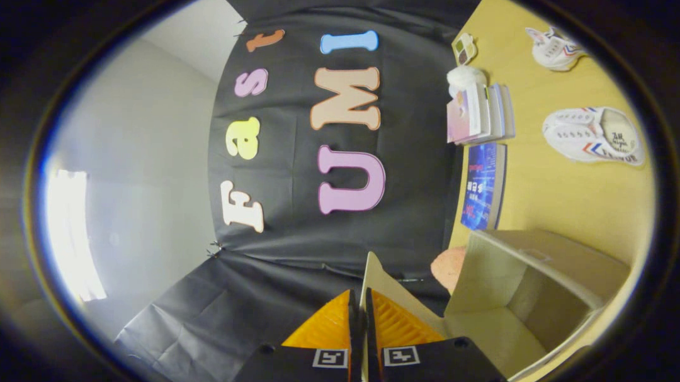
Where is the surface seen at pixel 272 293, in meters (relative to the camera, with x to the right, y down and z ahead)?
(-0.342, 0.559, 0.853)

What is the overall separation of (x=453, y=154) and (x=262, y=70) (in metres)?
1.13

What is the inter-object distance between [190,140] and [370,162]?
4.081ft

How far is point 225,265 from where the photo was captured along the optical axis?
1.04 m

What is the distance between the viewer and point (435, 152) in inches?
31.81

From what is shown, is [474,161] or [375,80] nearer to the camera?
[474,161]

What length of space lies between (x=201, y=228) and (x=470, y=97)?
1.62 metres

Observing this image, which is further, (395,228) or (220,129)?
(220,129)

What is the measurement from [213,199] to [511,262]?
4.720 ft

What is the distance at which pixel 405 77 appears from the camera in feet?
2.54

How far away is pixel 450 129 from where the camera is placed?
60.6 cm

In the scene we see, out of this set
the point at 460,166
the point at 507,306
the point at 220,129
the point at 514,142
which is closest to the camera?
the point at 507,306

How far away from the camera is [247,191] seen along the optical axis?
1.06 metres

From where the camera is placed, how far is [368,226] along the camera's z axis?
3.062 feet

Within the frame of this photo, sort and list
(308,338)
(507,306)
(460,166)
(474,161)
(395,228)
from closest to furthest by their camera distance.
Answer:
(308,338) → (507,306) → (474,161) → (460,166) → (395,228)

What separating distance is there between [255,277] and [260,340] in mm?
429

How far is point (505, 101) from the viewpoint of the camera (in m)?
0.35

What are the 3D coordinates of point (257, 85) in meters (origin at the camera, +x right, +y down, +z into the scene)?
(-0.472, -0.692, 0.953)

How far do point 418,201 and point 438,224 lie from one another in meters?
0.16

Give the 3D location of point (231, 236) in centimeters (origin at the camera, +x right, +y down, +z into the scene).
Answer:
(-70.2, 31.0, 116.4)

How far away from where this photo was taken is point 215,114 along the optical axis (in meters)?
1.05

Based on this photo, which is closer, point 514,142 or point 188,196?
point 514,142

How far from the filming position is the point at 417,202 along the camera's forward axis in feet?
2.83
